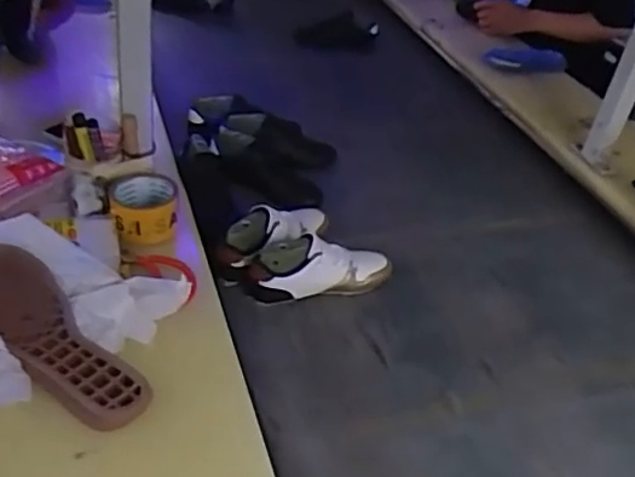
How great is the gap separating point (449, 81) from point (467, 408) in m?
0.891

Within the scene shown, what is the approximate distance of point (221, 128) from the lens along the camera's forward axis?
113.9 centimetres

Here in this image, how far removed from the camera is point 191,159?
107.8cm

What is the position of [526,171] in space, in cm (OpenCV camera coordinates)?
(41.5, -13.3, 135.8)

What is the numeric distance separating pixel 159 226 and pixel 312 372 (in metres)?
0.273

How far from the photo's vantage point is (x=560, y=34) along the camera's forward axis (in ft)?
5.660

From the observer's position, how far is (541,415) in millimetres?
882

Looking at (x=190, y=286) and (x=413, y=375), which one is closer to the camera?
(x=190, y=286)

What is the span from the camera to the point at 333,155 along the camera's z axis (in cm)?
123.1

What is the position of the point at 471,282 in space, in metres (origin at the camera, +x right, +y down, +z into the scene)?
(0.238, 0.068, 1.064)

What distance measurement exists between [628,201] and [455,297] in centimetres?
46.9

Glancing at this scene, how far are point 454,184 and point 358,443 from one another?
627mm

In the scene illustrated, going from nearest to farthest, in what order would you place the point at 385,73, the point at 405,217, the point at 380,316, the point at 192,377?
the point at 192,377 → the point at 380,316 → the point at 405,217 → the point at 385,73

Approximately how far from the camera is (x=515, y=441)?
0.841 meters

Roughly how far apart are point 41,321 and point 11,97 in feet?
1.957

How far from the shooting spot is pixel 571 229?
1248 mm

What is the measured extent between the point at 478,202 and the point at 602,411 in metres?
0.466

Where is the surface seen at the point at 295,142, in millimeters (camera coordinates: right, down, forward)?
(-38, -170, 1228)

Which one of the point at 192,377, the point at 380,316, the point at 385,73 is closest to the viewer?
the point at 192,377

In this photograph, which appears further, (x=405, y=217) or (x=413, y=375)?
(x=405, y=217)

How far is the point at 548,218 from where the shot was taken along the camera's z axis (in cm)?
126.4

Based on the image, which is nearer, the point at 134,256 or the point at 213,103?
the point at 134,256

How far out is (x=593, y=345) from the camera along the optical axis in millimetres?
998
